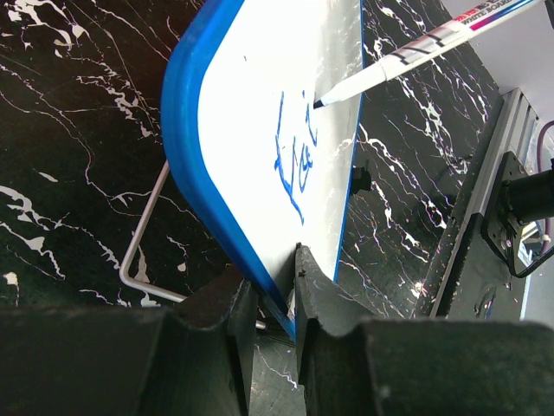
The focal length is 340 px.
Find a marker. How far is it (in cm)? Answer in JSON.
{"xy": [402, 61], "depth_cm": 14.0}
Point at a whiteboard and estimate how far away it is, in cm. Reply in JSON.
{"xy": [260, 162], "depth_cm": 10.1}
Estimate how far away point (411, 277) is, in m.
0.347
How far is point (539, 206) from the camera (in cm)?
46.0
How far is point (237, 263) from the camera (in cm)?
9.5
